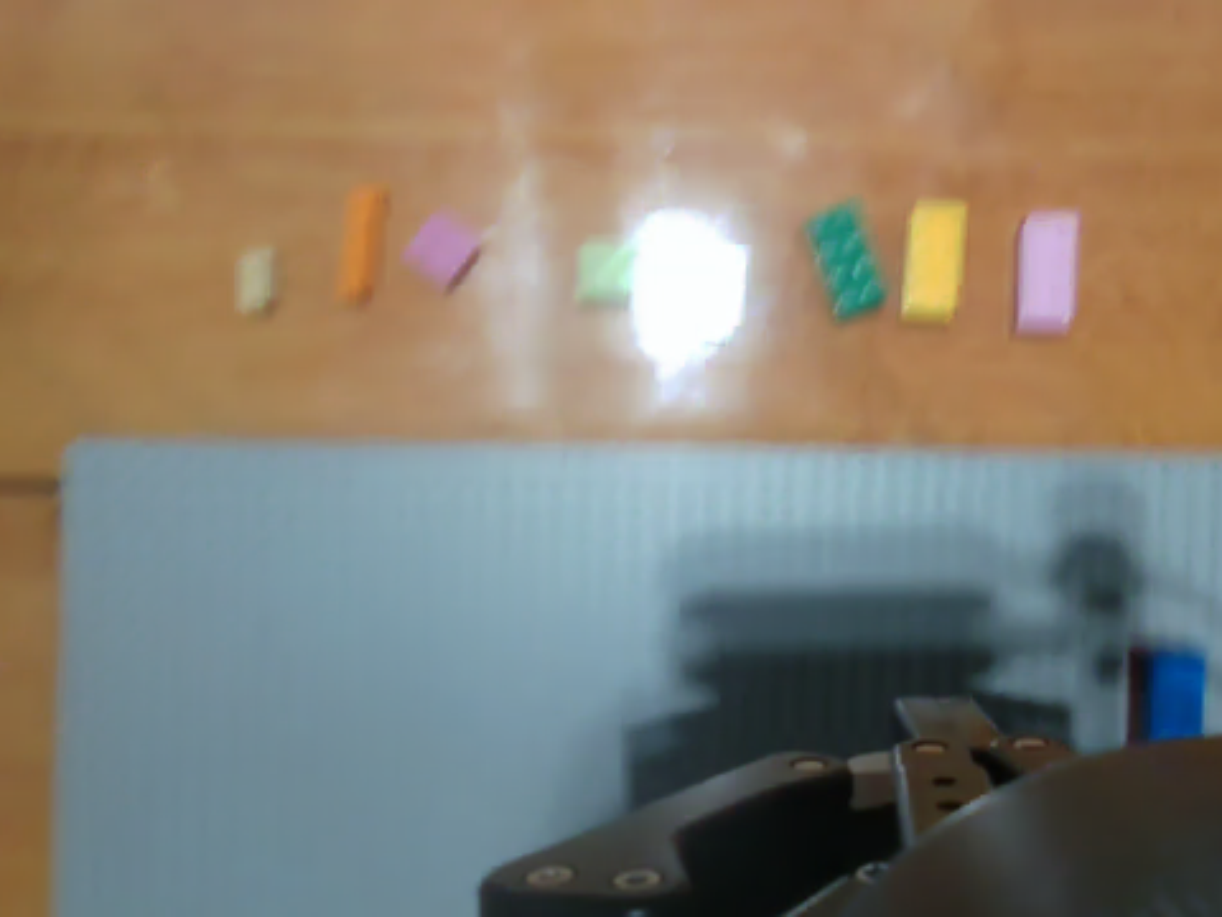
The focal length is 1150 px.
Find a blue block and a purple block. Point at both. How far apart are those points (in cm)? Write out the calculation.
Blue block: at (1174, 699), depth ≈ 34.7 cm
Purple block: at (439, 253), depth ≈ 34.4 cm
Offset across the image ≈ 25.8 cm
Depth offset = 34.7 - 34.4 = 0.3 cm
Straight-line distance = √(offset across the image² + depth offset²) = √(25.8² + 0.3²) = 25.8 cm
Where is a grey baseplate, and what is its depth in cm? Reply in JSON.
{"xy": [423, 645], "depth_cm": 35.3}
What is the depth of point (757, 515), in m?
0.357
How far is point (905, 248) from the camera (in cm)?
36.0
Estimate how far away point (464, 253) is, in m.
0.346
